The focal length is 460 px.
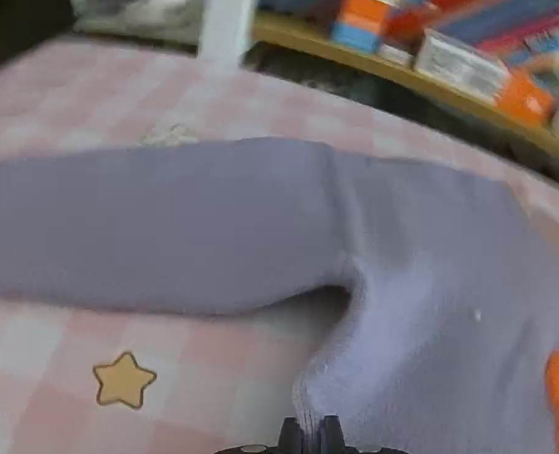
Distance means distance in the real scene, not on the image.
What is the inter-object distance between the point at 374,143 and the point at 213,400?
0.262 meters

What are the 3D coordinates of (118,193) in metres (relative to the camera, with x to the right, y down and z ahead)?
(-0.091, -0.022, 0.253)

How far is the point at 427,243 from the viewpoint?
0.255m

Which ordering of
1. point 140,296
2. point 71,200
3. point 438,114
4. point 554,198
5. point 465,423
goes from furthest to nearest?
point 438,114
point 554,198
point 71,200
point 140,296
point 465,423

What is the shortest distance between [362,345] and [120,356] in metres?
0.101

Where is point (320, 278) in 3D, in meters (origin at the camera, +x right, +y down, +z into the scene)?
(0.019, 0.024, 0.214)

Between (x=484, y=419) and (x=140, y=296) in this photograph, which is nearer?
(x=484, y=419)

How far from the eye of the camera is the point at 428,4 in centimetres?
43.3

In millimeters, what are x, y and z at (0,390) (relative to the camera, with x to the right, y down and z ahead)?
(-114, 59, 153)

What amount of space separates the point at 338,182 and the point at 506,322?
0.135 m

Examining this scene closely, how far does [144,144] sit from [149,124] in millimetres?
29

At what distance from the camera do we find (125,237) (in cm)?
23.0

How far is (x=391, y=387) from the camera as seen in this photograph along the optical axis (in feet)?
0.575

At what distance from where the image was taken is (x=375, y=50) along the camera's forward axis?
0.434 metres

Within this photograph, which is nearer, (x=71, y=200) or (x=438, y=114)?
(x=71, y=200)

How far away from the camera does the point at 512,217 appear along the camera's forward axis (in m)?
0.309

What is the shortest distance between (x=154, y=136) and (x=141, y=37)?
10.03 inches

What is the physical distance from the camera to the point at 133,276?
21.1cm

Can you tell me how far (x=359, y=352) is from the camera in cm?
18.0

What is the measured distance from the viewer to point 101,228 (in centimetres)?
23.2

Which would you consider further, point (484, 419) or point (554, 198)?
point (554, 198)

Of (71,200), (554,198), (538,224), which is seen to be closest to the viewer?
(71,200)
